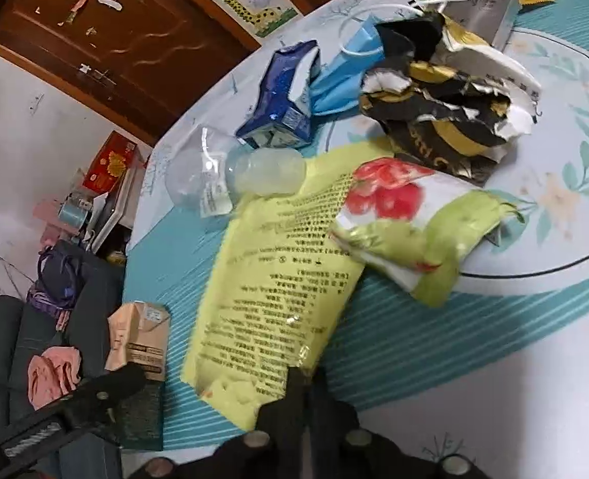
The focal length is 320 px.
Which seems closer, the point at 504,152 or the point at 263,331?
the point at 504,152

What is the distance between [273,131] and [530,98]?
0.141 meters

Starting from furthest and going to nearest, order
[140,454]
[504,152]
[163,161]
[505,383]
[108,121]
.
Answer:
[108,121]
[163,161]
[140,454]
[504,152]
[505,383]

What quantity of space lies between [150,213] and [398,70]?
1.029ft

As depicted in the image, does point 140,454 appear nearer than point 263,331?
No

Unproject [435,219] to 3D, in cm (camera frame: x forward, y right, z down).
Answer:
(8.7, 4.2, -0.7)

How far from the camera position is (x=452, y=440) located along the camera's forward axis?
0.264 ft

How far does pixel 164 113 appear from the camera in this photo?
184.7 centimetres

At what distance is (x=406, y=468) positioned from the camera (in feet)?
0.188

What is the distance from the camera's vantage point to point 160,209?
0.324 metres

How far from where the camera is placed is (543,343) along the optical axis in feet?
0.251

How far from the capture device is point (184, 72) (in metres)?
1.678

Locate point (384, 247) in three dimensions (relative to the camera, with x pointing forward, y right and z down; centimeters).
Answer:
(10.0, 2.9, 0.2)

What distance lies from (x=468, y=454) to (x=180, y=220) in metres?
0.274

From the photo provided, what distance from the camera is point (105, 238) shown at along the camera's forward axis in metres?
1.521

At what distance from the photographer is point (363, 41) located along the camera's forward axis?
14.3 centimetres

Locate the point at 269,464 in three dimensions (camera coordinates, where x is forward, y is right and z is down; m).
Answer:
(0.067, -0.007, 0.058)

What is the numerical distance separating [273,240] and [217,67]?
1.941m

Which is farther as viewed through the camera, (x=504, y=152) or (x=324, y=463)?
(x=504, y=152)

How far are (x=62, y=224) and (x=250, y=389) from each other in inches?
94.14

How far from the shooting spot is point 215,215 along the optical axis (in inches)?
8.43

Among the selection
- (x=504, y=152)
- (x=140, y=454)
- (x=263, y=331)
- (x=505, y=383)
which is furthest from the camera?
(x=140, y=454)

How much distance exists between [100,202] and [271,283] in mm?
1884
